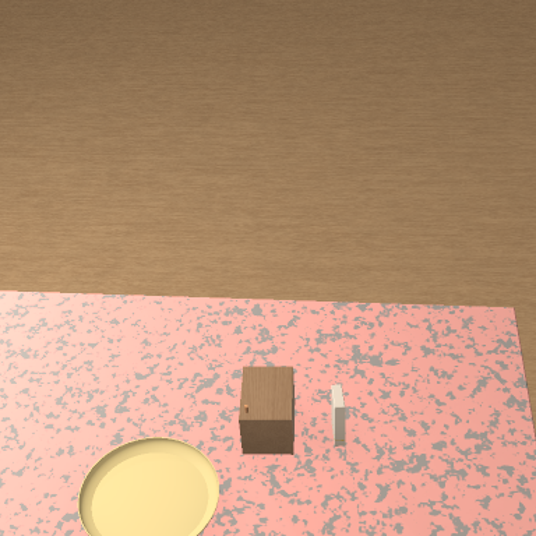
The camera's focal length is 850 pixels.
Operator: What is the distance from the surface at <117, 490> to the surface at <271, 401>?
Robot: 9 in
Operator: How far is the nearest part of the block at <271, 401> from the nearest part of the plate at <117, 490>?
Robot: 2 in
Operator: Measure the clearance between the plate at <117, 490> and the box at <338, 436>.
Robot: 6 in
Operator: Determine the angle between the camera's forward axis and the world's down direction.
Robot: 51°
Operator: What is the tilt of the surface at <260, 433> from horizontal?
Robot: 90°
